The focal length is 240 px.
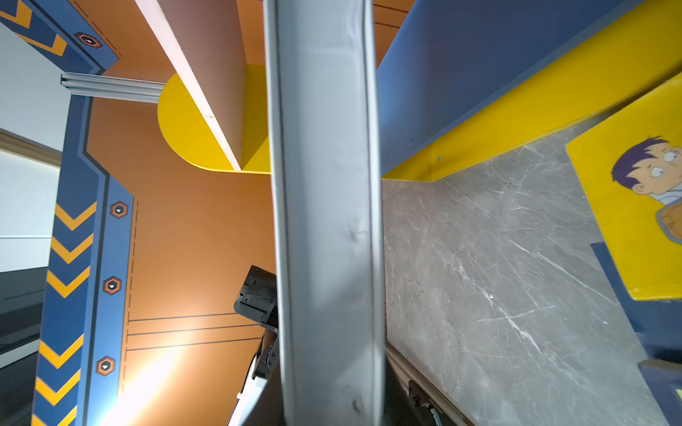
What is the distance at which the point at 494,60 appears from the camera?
211 millimetres

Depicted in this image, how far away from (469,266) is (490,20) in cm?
34.1

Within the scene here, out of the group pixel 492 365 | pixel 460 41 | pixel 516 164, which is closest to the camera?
pixel 460 41

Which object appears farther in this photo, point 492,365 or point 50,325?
point 50,325

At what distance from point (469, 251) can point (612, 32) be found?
30.1 cm

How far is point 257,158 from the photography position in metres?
0.441

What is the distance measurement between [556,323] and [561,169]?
173mm

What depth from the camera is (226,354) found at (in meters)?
0.707

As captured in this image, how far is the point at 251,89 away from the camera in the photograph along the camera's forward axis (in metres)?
0.454

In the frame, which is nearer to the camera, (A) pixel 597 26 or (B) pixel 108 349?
(A) pixel 597 26

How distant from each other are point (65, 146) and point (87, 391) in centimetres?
62.8

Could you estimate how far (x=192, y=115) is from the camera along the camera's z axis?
423 mm

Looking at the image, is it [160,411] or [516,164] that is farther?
[160,411]

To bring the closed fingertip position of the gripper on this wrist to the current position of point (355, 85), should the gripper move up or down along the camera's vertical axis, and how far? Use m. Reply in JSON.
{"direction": "up", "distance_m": 0.080}

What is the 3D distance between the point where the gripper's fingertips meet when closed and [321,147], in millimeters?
72

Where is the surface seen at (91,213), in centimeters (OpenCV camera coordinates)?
(-67.5, 1.7, 66.9)

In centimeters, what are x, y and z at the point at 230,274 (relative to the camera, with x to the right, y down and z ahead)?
(-31.2, 19.4, 73.0)

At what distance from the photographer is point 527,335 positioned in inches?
12.58

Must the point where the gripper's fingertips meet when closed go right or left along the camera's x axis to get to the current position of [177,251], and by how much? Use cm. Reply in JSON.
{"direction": "left", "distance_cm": 45.8}

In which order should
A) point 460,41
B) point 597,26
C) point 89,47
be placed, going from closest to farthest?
1. point 597,26
2. point 460,41
3. point 89,47

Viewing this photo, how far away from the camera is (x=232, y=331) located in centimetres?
71.6

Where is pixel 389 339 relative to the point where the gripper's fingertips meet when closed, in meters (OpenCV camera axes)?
(0.172, 0.326, 0.625)

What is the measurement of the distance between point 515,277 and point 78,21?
0.951 metres

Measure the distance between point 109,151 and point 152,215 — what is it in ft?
0.700

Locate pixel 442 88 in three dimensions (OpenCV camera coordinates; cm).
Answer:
(12.9, -13.0, 28.0)

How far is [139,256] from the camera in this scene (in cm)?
68.4

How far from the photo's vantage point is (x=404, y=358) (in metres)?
0.625
